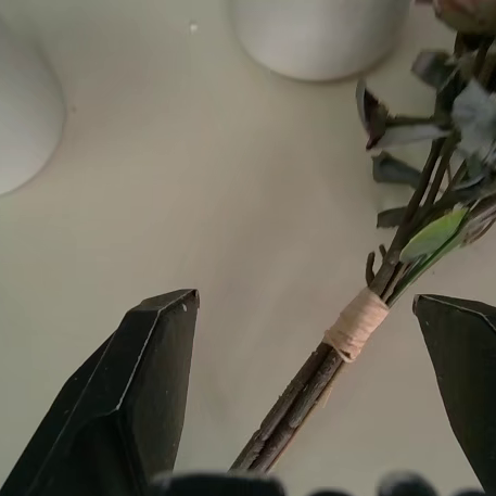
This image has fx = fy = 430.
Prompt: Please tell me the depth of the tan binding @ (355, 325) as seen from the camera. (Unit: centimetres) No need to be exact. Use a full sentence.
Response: The estimated depth of the tan binding @ (355, 325) from the camera is 14 centimetres.

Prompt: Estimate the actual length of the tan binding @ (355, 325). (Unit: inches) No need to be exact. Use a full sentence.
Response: At its longest, the tan binding @ (355, 325) measures roughly 1 inch.

